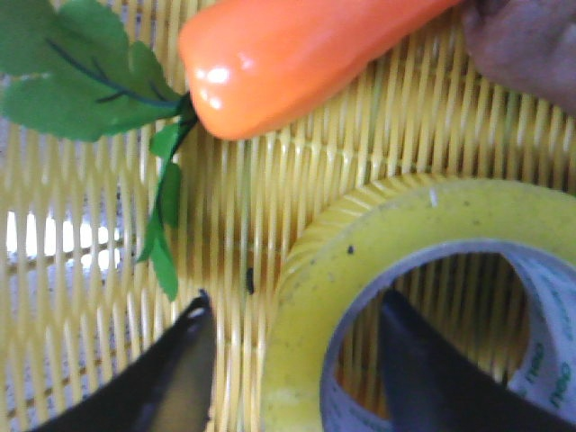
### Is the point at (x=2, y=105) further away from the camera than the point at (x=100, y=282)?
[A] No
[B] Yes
A

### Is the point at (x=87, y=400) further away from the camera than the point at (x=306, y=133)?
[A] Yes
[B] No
B

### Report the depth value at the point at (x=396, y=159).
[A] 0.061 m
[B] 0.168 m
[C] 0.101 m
B

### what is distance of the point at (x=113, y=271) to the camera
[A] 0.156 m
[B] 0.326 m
A

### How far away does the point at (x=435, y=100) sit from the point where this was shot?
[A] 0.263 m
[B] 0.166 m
B

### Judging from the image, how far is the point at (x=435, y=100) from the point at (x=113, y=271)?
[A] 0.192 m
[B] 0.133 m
B

